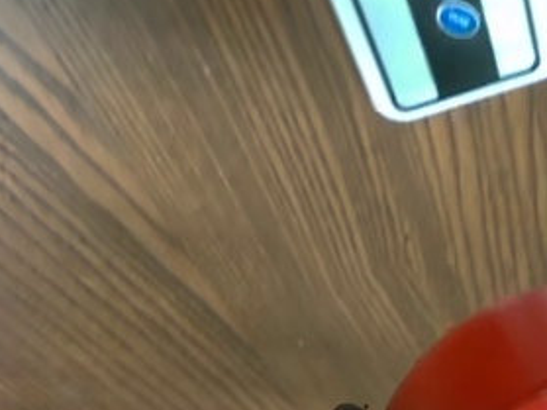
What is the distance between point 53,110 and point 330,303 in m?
0.15

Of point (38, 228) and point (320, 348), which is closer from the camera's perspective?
point (38, 228)

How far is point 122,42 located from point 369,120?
0.10 m

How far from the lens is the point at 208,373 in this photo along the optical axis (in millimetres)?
342

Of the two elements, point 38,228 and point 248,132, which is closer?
point 248,132

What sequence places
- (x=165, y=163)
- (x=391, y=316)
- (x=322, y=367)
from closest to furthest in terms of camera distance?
(x=165, y=163) → (x=391, y=316) → (x=322, y=367)

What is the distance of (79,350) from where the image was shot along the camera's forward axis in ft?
1.06

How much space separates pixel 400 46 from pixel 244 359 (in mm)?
190

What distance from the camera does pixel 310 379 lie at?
35.3 centimetres

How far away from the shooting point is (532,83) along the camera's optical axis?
247 millimetres

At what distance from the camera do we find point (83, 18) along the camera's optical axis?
8.96 inches

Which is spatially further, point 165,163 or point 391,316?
point 391,316

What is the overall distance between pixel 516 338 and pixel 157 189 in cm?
21.2

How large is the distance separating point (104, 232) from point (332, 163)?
0.325ft

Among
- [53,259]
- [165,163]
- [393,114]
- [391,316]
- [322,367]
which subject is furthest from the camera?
[322,367]

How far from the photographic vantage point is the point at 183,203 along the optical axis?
10.84 inches

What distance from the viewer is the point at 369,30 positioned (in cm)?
21.6

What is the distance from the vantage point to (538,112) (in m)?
0.26

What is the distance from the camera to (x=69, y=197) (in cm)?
27.1

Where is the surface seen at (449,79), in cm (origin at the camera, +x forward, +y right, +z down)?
(22.5, 6.4, -4.6)

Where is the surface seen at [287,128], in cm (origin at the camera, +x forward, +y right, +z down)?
(25.5, 0.6, -3.0)

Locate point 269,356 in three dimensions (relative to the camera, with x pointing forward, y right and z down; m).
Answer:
(0.337, -0.001, 0.079)
